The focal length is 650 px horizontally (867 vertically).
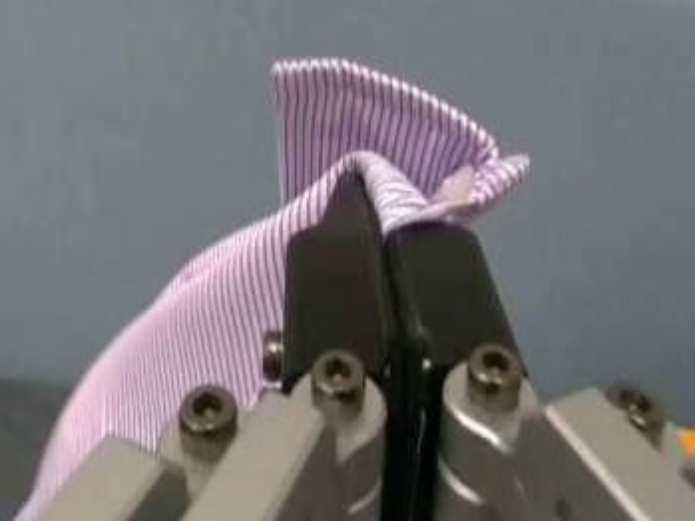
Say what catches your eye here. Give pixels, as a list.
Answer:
- rumpled pinstriped lilac shirt (198, 337)

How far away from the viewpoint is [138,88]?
51.4 cm

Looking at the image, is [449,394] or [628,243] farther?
[628,243]

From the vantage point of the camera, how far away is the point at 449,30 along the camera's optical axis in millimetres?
508

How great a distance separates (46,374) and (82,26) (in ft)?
0.871

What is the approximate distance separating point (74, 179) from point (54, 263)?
68 mm

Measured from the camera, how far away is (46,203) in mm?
547

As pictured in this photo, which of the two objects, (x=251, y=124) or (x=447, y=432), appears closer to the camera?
(x=447, y=432)

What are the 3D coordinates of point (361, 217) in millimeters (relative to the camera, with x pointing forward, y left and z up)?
(136, -3, 7)

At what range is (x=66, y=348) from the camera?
0.602 metres

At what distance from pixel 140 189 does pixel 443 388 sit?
0.492 m

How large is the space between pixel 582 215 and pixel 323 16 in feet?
0.850

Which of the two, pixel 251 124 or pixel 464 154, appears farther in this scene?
pixel 251 124

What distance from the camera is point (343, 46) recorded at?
1.670 ft

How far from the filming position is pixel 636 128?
543mm

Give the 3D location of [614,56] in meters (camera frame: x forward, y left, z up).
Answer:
(0.521, -0.212, 0.122)

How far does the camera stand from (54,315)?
587mm

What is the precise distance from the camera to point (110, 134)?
52.7 centimetres
